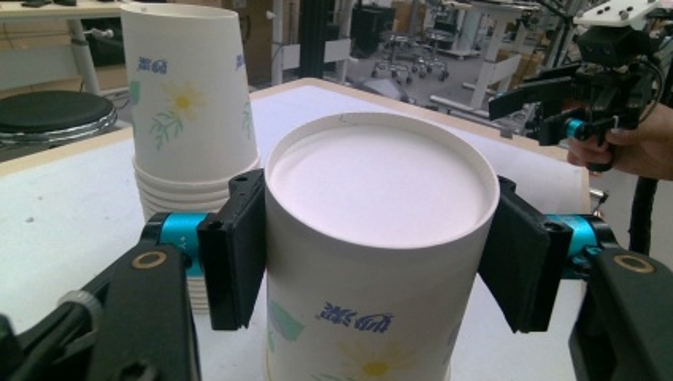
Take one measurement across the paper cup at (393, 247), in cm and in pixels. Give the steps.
True span ≈ 5.2 cm
Endpoints: (269, 247), (481, 247)
Apparent span = 481 - 269 = 212 px
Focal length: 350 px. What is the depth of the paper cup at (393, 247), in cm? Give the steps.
Distance from the camera = focal length * true span / apparent span = 350 * 5.2 / 212 = 8.6 cm
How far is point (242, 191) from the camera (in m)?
0.09
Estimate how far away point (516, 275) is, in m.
0.08
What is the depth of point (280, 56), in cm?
225.9
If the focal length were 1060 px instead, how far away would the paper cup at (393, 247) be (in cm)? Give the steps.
Distance from the camera = focal length * true span / apparent span = 1060 * 5.2 / 212 = 26.0 cm
